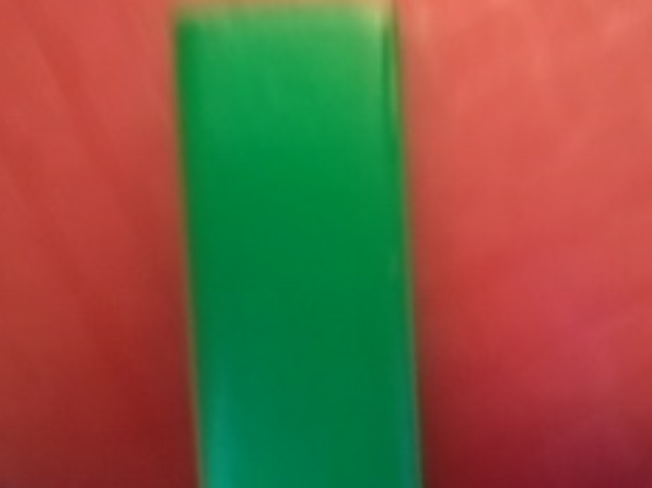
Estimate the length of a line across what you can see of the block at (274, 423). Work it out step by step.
True size ≈ 1.9 cm
Opposite edges: (196, 428), (417, 416)
Size in the image = √((417 − 196)² + (428 − 416)²) = 221 px
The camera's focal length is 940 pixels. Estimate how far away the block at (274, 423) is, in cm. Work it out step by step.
Depth = focal length × true size ÷ size in the image = 940 × 1.9 ÷ 221 = 8.1 cm
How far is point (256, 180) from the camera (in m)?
0.077
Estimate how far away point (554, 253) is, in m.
0.096
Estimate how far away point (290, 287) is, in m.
0.078
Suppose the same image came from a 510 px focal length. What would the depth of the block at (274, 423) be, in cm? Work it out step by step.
Depth = focal length × true size ÷ size in the image = 510 × 1.9 ÷ 221 = 4.4 cm
